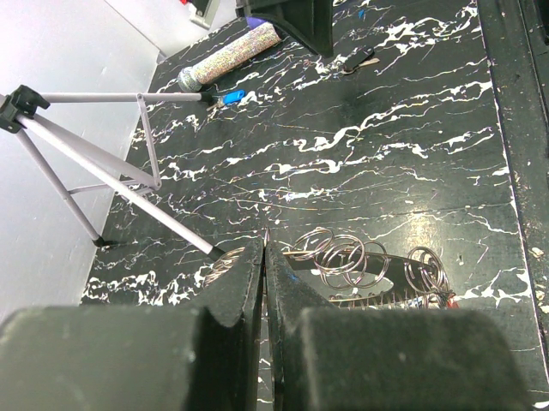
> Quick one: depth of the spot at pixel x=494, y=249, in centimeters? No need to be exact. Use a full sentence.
In camera coordinates, the spot at pixel x=494, y=249 has a depth of 29 centimeters.
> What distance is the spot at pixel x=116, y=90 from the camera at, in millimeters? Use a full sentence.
The spot at pixel x=116, y=90 has a depth from the camera of 787 millimeters.
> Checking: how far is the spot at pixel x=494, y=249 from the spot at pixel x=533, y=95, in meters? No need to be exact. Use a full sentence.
The actual distance between the spot at pixel x=494, y=249 and the spot at pixel x=533, y=95 is close to 0.17 meters.
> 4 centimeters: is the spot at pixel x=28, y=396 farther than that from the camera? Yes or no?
No
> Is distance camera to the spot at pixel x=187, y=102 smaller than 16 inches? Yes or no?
No
